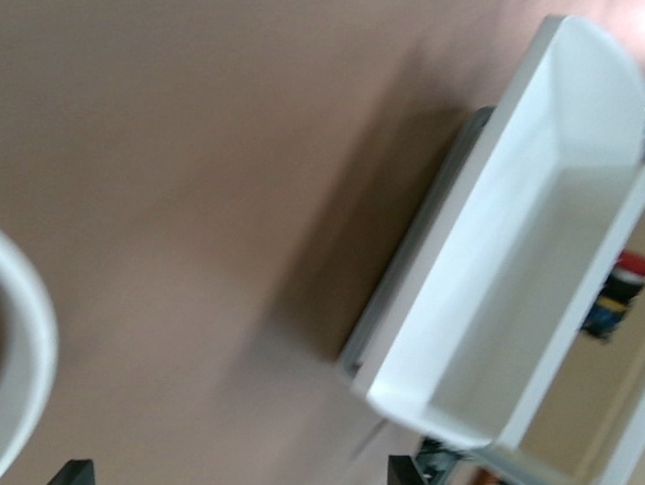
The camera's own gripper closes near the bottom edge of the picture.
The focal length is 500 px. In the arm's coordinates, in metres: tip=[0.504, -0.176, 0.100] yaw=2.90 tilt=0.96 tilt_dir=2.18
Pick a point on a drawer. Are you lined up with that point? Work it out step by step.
Drawer: at (515, 289)
Going straight down, the gripper lands at: (76, 320)
Gap right in the image ≈ 0.319 m
Gap up in the image ≈ -0.117 m (as if seen from straight overhead; perspective puts the point's pixel above the landing spot)
Image right, in the arm's axes = (cos(yaw), sin(yaw)) = (cos(2.90), sin(2.90)) = (-0.971, 0.239)
Image up, in the arm's axes = (-sin(yaw), cos(yaw)) = (-0.239, -0.971)
Move = gap right · image right + gap up · image up = 0.319 · (-0.971, 0.239) + (-0.117) · (-0.239, -0.971) = (-0.282, 0.190) m
New position = tip + move = (0.504, -0.176) + (-0.282, 0.190) = (0.222, 0.014) m
Length of the move = √((-0.282)² + 0.190²) = 0.340 m
Lined up (within 0.02 m)? 0.340 ≥ 0.02, so no
